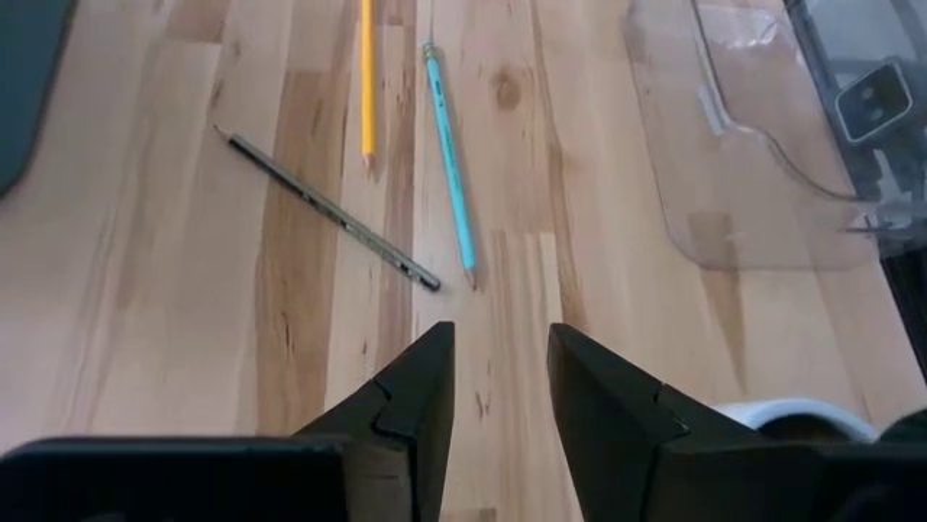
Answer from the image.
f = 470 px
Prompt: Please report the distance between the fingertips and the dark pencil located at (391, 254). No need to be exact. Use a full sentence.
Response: The dark pencil located at (391, 254) lies roughly 18 centimeters from the fingertips.

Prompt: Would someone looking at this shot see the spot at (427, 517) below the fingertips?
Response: Yes.

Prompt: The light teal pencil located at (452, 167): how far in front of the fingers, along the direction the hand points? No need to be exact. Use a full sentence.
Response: Counting only the direction the gripper points, the light teal pencil located at (452, 167) is ahead of the jaw tips by 21 centimeters.

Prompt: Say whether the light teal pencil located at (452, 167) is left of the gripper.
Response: yes

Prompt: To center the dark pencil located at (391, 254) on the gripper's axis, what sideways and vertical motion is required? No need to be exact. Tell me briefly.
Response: Shift 5 centimeters left and 3 centimeters down.

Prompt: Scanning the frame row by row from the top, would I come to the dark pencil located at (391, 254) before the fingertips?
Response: Yes.

